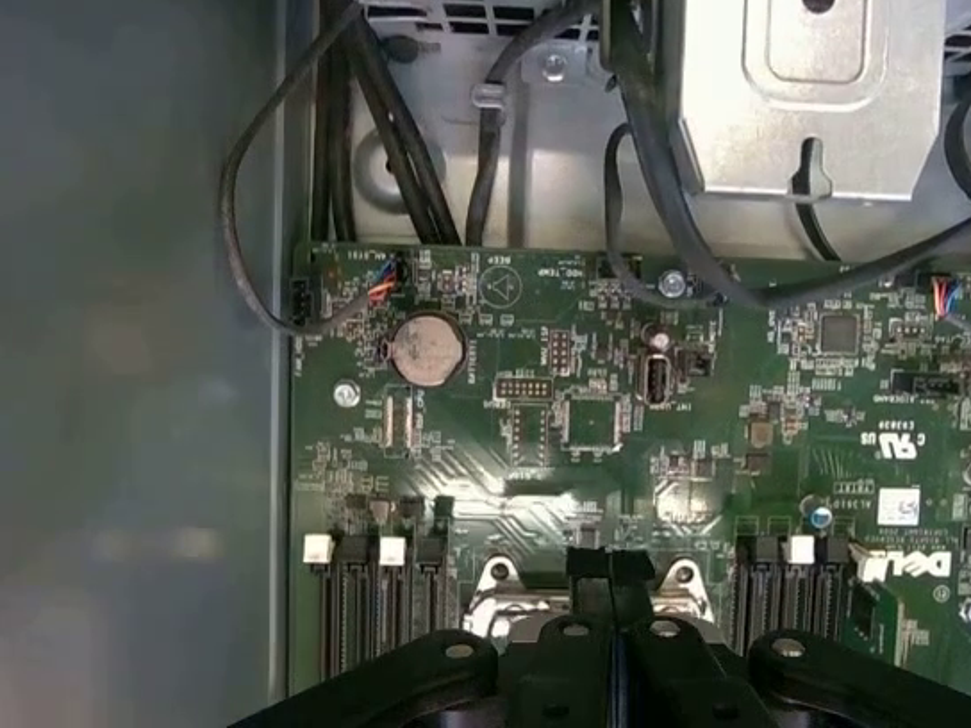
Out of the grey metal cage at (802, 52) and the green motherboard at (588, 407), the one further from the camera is the green motherboard.
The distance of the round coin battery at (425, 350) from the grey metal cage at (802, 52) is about 5.0 inches.
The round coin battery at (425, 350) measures 0.9 inches across.
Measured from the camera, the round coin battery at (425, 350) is 8.0 inches away.
